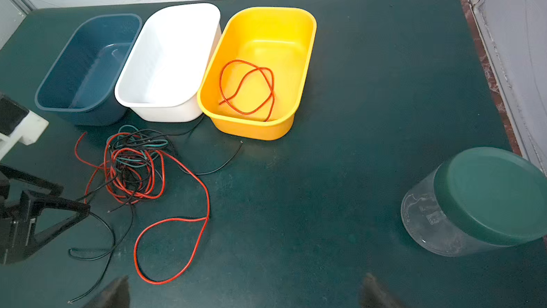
Q: How far forward is the green-lidded jar, measured from the fingertips along where the gripper points? Tell me briefly.
A: The axial distance from the jaws to the green-lidded jar is 9.8 cm.
Q: The green-lidded jar, relative to the gripper: left side or right side? Tell me briefly.
A: Relative to the end effector, the green-lidded jar falls on the right.
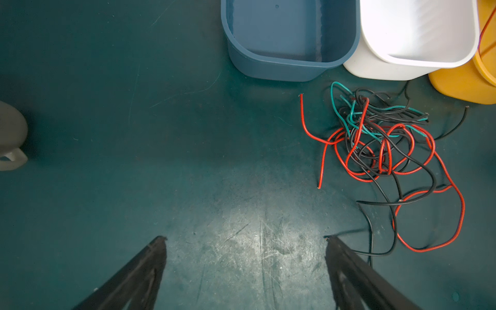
Q: How far forward is the yellow plastic tub near 450,80, measured from the fingertips along where the gripper points? Tell me briefly.
A: The axial distance from the jaws to the yellow plastic tub near 450,80 is 21.1 cm.
Q: The white plastic tub near 419,37, relative to the gripper: left side or right side? Tell me briefly.
A: Relative to the end effector, the white plastic tub near 419,37 falls on the right.
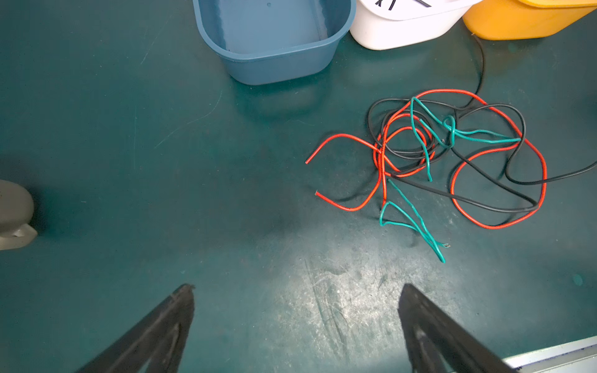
Q: How far forward is the white plastic tub near 392,24, measured from the fingertips along where the gripper points? Tell me briefly.
A: The axial distance from the jaws to the white plastic tub near 392,24 is 21.2 cm.
Q: The yellow plastic tub near 500,20, relative to the gripper: left side or right side? Tell me briefly.
A: Relative to the end effector, the yellow plastic tub near 500,20 falls on the right.
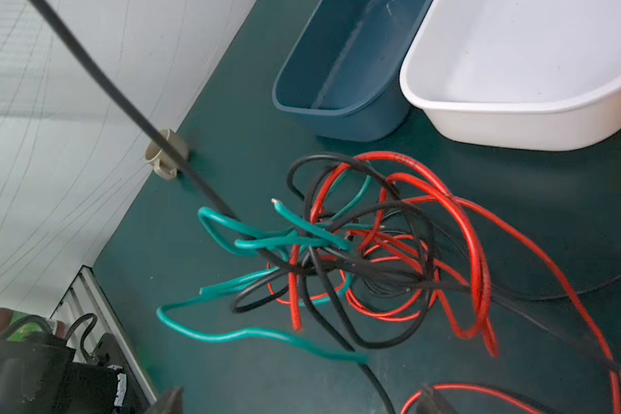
Q: How far forward is the white tub near 543,37, measured from the fingertips along where the gripper points? Tell me briefly.
A: The axial distance from the jaws to the white tub near 543,37 is 26.9 cm.
Q: The blue tub near 335,86, relative to the gripper: left side or right side? Tell me briefly.
A: Relative to the end effector, the blue tub near 335,86 falls on the right.
